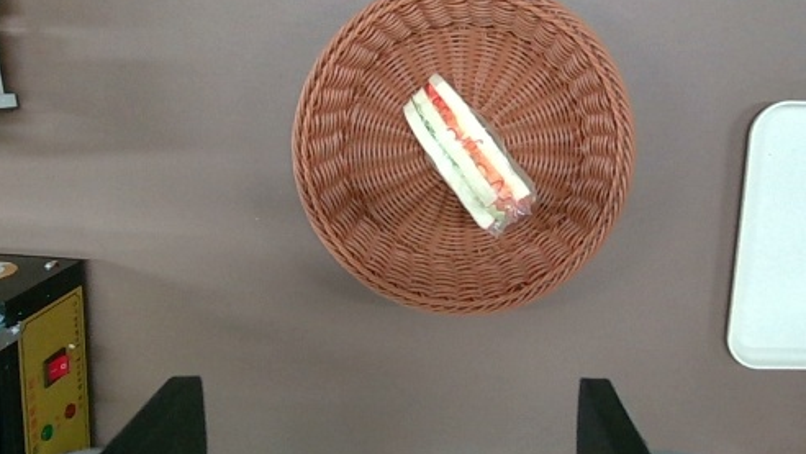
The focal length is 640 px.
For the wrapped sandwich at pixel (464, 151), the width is 5 centimeters.
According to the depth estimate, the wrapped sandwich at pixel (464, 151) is 51 centimeters from the camera.
